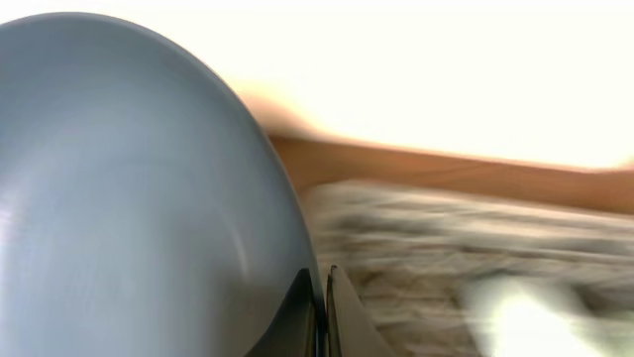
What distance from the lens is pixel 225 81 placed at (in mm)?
357

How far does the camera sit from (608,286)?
1.390ft

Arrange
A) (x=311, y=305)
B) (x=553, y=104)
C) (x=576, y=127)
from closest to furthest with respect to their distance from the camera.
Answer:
(x=311, y=305)
(x=553, y=104)
(x=576, y=127)

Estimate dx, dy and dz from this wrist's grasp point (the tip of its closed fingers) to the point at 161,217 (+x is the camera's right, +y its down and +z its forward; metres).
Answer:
(-0.068, -0.017, 0.050)

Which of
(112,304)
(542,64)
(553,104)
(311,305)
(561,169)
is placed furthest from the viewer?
(561,169)

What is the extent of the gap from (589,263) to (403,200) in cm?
31.5

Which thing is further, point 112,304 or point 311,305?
point 112,304

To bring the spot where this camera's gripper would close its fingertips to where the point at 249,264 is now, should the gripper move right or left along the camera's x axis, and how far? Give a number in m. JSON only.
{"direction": "left", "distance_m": 0.028}

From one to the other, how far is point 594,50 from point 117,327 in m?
0.50

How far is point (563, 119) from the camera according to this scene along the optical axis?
45.1 centimetres

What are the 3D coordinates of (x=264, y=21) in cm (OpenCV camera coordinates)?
(-4.7, -14.7, 30.3)

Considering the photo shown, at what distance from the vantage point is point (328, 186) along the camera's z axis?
42.5cm

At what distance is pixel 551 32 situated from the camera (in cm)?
33.0

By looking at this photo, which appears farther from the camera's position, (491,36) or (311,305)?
(491,36)

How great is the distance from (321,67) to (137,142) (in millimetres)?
248

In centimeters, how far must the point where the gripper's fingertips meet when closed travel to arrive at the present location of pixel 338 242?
27.9

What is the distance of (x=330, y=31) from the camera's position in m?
0.32

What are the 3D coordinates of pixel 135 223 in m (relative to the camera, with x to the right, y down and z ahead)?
(-0.081, 0.021, 0.145)

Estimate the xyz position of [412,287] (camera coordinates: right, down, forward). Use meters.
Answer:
(0.113, 0.126, 0.368)

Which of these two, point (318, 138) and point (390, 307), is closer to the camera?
point (390, 307)

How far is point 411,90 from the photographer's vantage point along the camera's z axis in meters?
0.39

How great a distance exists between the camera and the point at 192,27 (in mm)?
302

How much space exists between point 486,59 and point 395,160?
180 mm

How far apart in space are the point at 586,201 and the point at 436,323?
409 mm

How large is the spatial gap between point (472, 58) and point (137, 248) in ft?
1.20

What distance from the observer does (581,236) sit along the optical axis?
0.41m

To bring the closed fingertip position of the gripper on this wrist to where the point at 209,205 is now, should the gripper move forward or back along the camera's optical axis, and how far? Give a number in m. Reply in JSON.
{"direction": "forward", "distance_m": 0.049}
